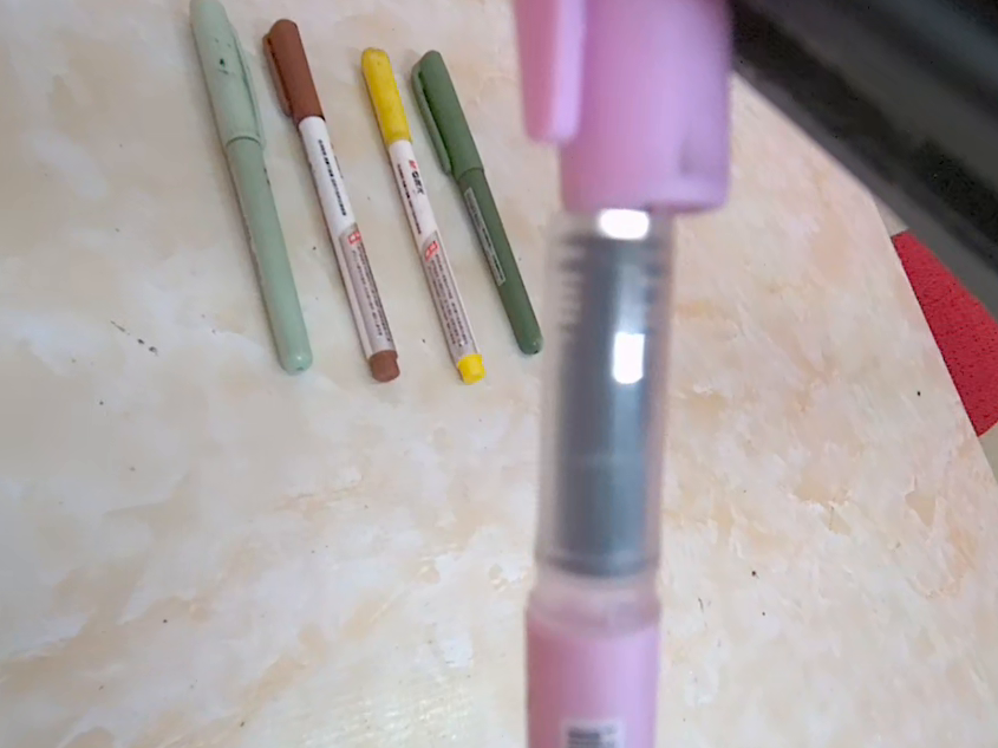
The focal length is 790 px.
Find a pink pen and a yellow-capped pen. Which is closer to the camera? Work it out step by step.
Pink pen: at (593, 643), depth ~ 6.3 cm
Yellow-capped pen: at (380, 82), depth ~ 33.3 cm
Comparison: 6.3 < 33.3
Closer to the camera: pink pen
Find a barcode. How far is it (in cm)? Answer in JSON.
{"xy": [593, 742], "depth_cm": 6.5}
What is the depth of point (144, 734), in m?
0.21
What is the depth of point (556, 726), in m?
0.07
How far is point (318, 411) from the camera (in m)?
0.27
